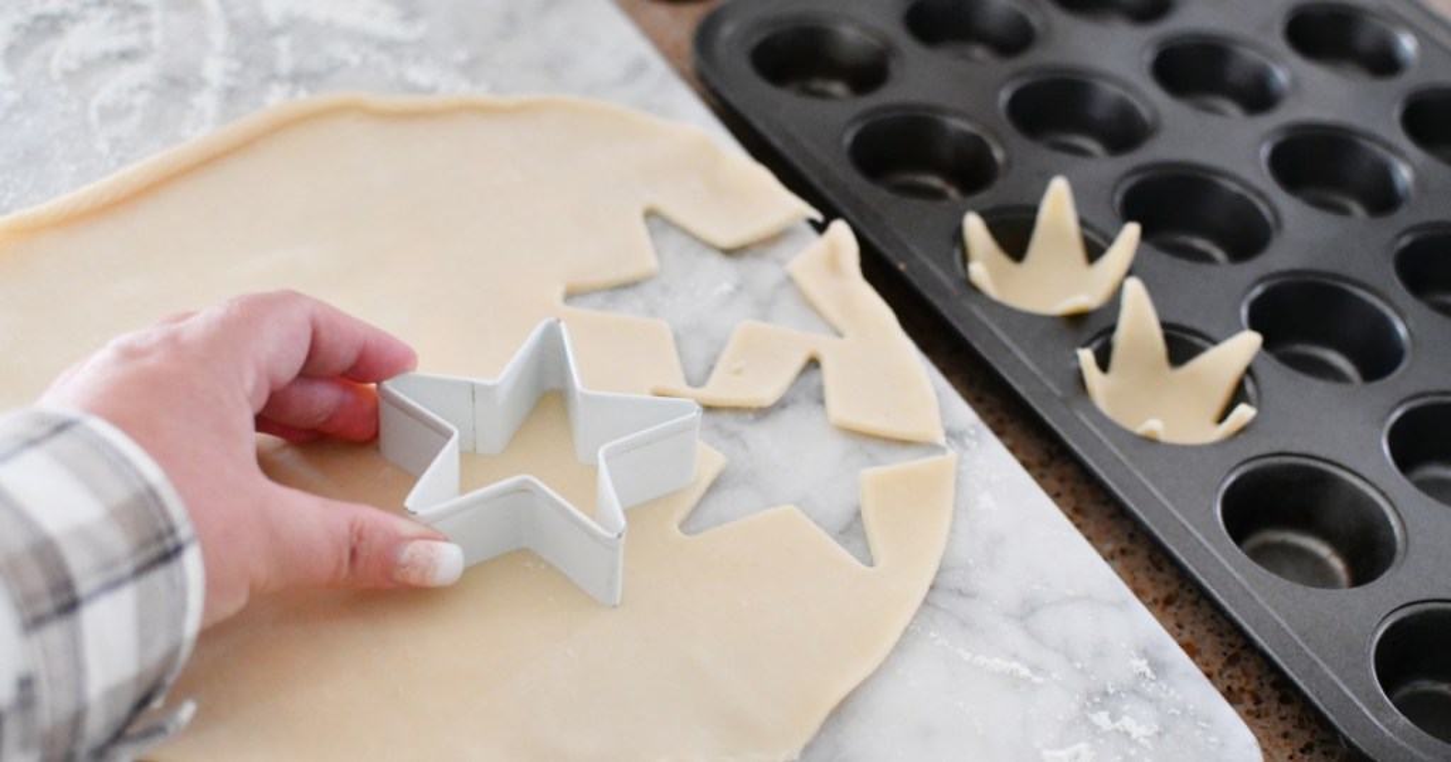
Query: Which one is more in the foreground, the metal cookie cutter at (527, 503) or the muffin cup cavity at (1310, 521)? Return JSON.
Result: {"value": "metal cookie cutter"}
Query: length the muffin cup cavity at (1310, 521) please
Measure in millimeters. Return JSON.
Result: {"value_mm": 51}
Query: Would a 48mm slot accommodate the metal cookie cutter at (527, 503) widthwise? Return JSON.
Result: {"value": false}
